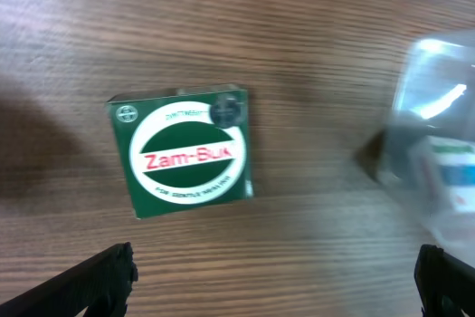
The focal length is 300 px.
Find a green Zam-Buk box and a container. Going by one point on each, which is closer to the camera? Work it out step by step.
Green Zam-Buk box: at (180, 126), depth ≈ 14.3 cm
Container: at (473, 134), depth ≈ 23.2 cm
Compare the depths: 14.3 < 23.2
Closer: green Zam-Buk box
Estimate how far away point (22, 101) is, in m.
0.143
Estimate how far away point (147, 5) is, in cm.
14.4
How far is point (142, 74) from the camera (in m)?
0.154
